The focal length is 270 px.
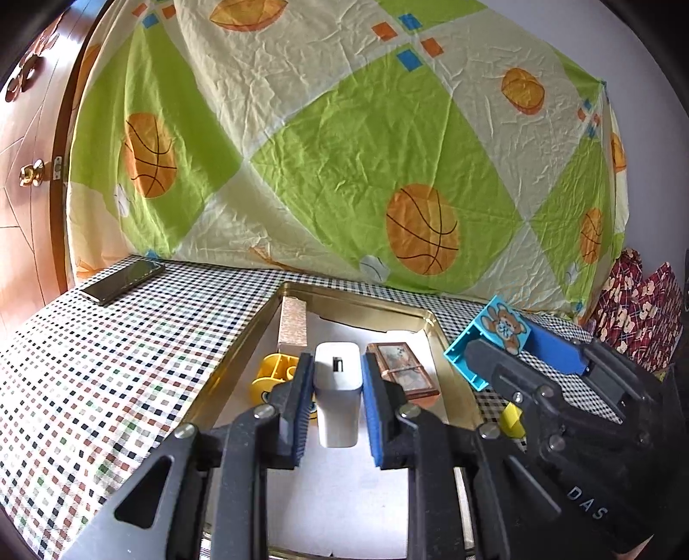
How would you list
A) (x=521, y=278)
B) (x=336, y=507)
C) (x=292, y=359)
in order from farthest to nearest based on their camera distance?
1. (x=521, y=278)
2. (x=292, y=359)
3. (x=336, y=507)

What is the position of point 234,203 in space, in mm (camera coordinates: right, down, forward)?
(-176, -157, 409)

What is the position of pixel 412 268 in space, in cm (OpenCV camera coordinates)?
(13.8, -4.8, 46.8)

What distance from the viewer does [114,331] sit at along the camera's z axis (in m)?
0.227

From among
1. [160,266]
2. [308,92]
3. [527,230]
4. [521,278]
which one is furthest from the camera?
[521,278]

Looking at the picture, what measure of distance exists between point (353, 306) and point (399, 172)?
0.778 ft

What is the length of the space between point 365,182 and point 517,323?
341 mm

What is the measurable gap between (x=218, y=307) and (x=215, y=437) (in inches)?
11.47

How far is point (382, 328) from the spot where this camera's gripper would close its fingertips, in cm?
22.1

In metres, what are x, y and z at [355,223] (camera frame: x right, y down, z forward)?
(0.031, -0.118, 0.429)

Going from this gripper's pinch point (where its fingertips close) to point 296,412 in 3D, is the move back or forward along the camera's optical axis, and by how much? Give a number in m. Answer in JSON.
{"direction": "back", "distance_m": 0.051}

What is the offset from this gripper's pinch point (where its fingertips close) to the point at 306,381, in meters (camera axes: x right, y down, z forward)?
(-0.012, 0.000, -0.031)

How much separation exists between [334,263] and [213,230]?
229 mm

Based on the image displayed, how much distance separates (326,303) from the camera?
0.339 m

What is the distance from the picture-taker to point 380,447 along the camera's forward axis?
0.225ft

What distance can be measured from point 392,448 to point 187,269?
0.470 meters

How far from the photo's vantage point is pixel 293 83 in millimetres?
313

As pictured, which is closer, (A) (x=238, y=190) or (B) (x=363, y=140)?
(B) (x=363, y=140)

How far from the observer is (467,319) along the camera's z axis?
0.445 metres

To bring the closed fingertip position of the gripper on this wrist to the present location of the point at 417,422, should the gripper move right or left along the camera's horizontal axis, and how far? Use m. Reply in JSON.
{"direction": "right", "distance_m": 0.025}

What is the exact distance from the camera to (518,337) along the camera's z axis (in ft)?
0.380

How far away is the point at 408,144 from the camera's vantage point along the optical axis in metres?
0.371

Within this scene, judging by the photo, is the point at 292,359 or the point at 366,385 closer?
the point at 366,385

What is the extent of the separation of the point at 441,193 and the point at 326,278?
0.857ft

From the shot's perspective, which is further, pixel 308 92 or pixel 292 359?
pixel 308 92

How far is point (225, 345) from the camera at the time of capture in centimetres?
26.6

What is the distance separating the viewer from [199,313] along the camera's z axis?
12.23 inches
